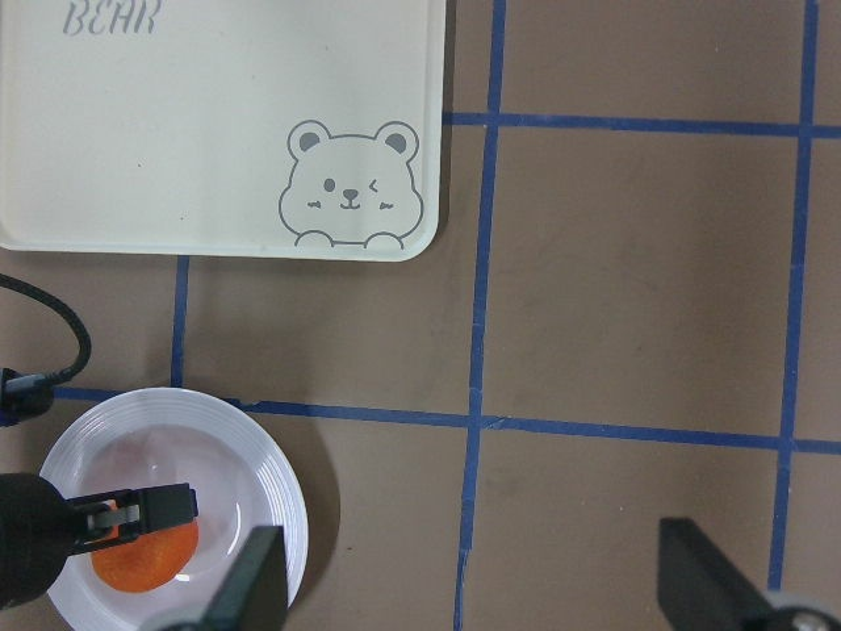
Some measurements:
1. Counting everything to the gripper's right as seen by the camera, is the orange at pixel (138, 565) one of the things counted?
No
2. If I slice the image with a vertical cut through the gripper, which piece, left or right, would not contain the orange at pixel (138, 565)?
Right
